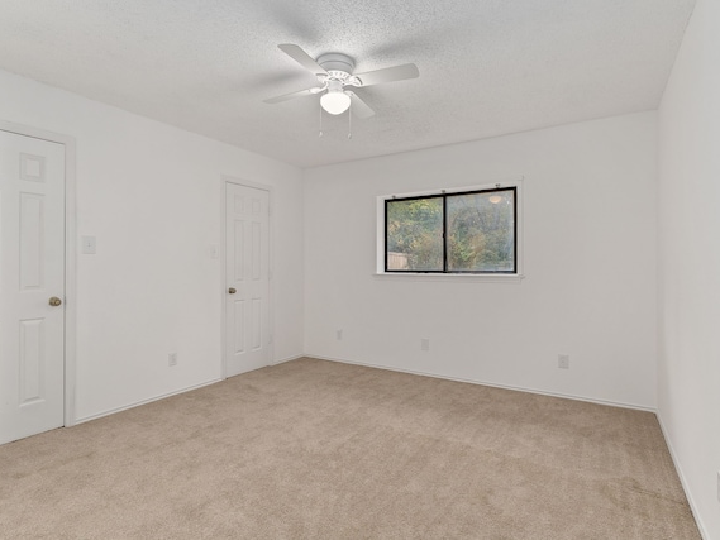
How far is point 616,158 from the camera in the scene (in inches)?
140

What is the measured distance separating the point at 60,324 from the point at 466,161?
12.8 ft

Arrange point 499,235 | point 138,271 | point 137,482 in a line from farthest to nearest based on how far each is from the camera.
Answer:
1. point 499,235
2. point 138,271
3. point 137,482

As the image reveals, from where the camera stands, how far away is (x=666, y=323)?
290cm

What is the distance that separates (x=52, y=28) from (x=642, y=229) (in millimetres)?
4370

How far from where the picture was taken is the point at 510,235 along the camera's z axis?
4137 mm

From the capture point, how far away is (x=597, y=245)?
3652 millimetres

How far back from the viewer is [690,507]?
81.5 inches

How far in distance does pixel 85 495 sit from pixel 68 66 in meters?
2.62

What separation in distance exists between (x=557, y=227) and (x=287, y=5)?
299cm

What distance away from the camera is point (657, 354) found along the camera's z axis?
11.0ft

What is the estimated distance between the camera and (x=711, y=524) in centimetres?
175

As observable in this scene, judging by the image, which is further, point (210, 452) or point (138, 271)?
point (138, 271)

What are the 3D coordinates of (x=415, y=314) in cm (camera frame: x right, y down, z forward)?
(62, 50, 460)

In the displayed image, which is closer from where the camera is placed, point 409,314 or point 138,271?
point 138,271

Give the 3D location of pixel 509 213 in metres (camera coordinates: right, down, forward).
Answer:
(1.50, -0.57, 4.14)

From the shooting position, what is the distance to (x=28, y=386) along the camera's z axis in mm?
2816

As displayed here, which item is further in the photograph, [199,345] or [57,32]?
[199,345]

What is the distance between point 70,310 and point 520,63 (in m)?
3.64

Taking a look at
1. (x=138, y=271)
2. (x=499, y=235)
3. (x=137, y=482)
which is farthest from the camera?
(x=499, y=235)

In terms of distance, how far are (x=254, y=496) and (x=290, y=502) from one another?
20cm

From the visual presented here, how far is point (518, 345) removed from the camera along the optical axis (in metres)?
4.01

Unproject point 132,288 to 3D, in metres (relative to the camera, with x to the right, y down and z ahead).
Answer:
(-1.97, 0.16, 3.46)
